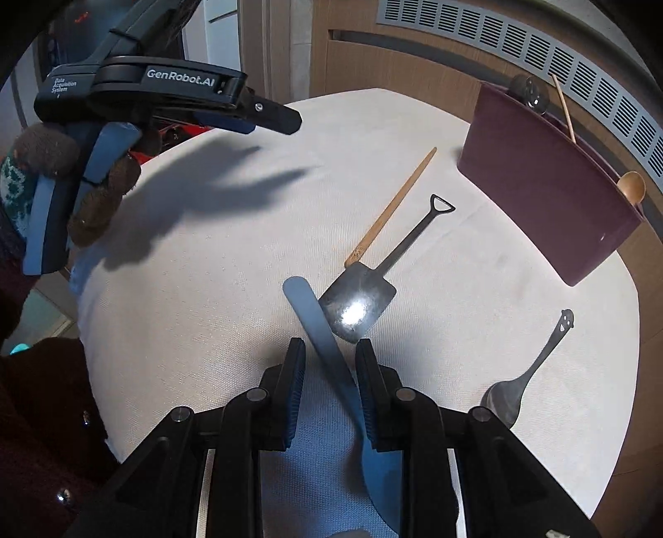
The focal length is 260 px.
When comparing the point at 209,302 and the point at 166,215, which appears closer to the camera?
the point at 209,302

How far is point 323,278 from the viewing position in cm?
15.2

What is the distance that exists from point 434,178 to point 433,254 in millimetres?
100

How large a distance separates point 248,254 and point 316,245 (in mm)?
45

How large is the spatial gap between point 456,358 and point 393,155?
0.661ft

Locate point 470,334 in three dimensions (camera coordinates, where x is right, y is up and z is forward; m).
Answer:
(0.084, -0.032, 0.134)

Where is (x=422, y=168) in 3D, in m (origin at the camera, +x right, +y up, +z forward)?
(0.092, 0.112, 0.224)

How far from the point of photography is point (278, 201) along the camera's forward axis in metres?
0.187

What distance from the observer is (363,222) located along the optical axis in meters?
0.178

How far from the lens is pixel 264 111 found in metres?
0.125

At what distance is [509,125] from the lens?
0.148 m

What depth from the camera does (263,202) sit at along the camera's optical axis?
186 mm

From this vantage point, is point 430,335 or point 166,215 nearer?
point 430,335

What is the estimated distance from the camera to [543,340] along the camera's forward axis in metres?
0.131

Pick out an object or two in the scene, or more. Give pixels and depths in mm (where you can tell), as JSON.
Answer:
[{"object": "blue spoon", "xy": [319, 331], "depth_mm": 134}, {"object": "wooden chopstick", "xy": [394, 207], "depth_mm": 188}, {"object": "shovel-shaped metal spoon", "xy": [365, 298], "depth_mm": 144}, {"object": "wooden spoon", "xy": [632, 186]}, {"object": "dark red utensil holder", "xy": [543, 186]}]

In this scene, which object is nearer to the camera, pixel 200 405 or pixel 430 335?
pixel 200 405

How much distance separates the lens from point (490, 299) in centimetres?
14.8

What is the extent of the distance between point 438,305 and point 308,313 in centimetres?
7.7
